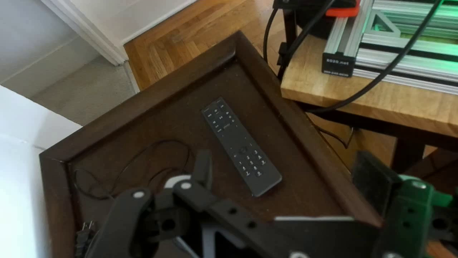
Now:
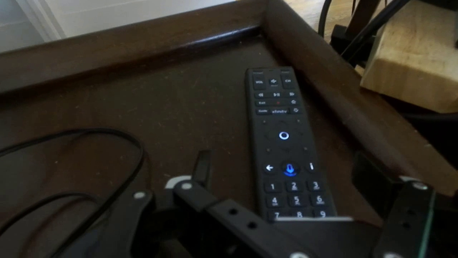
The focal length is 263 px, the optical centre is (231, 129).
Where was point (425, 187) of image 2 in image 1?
on the gripper
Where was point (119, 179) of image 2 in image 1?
[178, 163]
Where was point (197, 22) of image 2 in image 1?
[197, 66]
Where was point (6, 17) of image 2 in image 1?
[65, 38]
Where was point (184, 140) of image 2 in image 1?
[203, 138]
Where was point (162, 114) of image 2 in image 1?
[190, 126]
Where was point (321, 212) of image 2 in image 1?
[261, 165]
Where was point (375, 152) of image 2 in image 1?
[294, 130]
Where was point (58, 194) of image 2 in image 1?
[156, 173]
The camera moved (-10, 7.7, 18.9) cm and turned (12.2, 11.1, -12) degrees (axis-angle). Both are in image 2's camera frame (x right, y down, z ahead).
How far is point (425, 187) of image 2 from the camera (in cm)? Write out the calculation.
In image 1: it moves with the camera, so can't triangulate
Depth ≈ 11.4 cm
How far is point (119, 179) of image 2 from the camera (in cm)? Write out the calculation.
In image 1: (178, 163)
Lens distortion: small
With the camera's turn undone = (178, 163) rotated by (-12.2, -11.1, 12) degrees = (105, 207)
Disparity in y = 207 - 179 = 28 px
Pixels from centre = 207 - 129 = 78 px
Depth = (focal length * move down - pixels from centre * move ahead) / disparity = (263 * 7.7 - 78 * 18.9) / 28 = (2025.1 - 1474.2) / 28 = 550.9 / 28 = 19.7 cm
